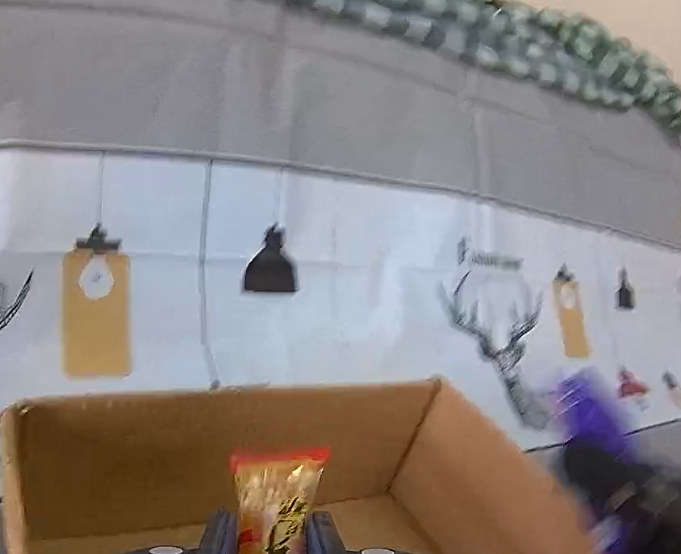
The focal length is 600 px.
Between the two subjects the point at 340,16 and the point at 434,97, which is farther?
the point at 434,97

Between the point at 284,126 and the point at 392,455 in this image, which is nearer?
the point at 392,455

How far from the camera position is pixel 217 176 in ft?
1.772

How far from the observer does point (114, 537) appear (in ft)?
1.033

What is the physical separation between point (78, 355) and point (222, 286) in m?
0.148

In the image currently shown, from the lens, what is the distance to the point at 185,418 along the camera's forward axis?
30.2 centimetres

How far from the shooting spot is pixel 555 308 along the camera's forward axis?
0.780m

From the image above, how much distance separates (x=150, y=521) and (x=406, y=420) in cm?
18.0

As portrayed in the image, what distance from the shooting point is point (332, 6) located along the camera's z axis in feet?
1.900

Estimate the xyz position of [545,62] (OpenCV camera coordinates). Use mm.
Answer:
(295, -314, 788)

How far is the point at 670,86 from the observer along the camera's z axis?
0.977 meters

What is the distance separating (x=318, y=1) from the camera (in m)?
0.566

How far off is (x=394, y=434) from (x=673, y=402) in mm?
653

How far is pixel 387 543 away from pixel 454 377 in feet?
0.968

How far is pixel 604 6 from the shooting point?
3.312 ft

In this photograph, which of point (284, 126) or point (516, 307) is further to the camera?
point (516, 307)

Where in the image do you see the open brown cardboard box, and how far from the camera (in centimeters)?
(97, 472), 28.9 centimeters

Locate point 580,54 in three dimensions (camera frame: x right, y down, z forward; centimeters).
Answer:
(38.3, -36.4, 85.7)
